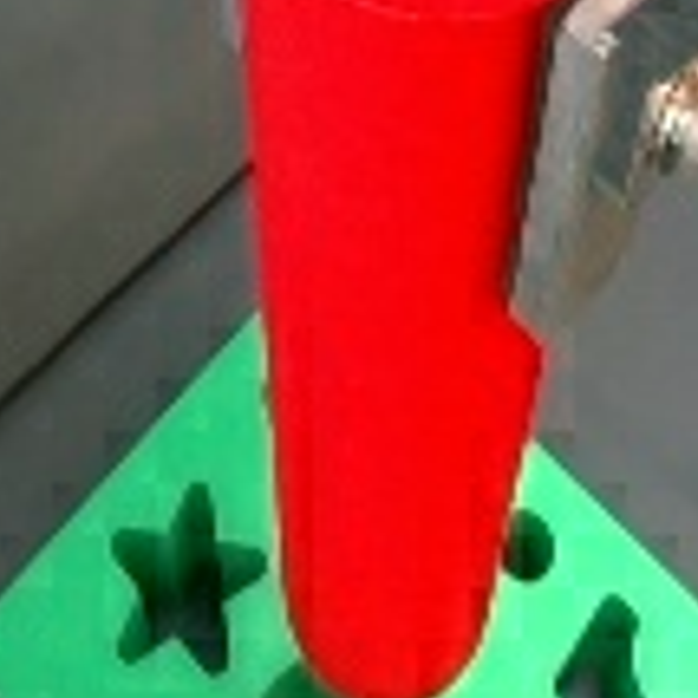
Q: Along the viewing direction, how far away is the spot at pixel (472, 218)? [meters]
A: 0.13 m
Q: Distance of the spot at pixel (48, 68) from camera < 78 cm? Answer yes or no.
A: yes
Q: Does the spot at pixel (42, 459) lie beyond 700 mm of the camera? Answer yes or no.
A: no
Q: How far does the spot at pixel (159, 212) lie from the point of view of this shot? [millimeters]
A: 480 mm
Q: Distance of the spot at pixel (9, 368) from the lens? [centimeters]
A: 44 cm
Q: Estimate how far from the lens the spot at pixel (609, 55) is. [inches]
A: 4 in
